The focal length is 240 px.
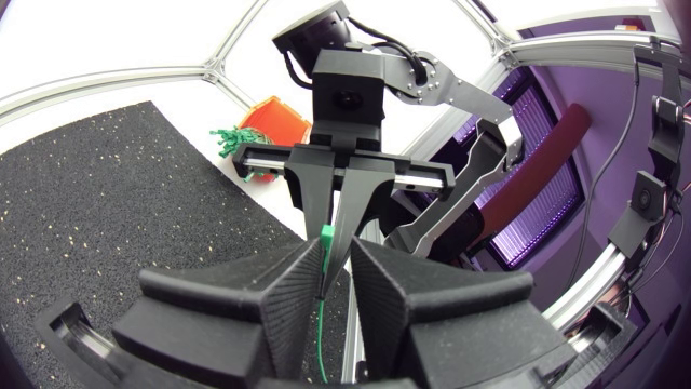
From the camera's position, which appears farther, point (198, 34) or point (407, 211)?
point (407, 211)

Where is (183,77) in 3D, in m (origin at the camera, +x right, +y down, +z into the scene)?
(-0.461, -0.299, 0.594)

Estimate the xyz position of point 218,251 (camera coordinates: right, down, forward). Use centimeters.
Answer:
(-17.0, 10.9, 31.6)

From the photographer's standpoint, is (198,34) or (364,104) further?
(198,34)

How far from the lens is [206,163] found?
17.01 inches

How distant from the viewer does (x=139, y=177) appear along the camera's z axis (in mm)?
286

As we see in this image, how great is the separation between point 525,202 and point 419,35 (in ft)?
7.052

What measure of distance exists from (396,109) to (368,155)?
650 millimetres

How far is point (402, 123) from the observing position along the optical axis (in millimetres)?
767

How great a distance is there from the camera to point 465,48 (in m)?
0.644

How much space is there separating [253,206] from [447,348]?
1.475ft

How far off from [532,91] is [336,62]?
313.0 centimetres

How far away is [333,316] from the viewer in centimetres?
37.3

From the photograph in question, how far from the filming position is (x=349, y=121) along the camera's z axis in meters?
0.164

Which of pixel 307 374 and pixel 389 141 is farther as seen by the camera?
pixel 389 141

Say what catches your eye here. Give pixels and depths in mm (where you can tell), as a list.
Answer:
- red box (274,117): 661 mm
- hanging strap (322,323)

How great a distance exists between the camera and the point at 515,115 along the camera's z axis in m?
2.215

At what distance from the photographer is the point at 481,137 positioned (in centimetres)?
40.5
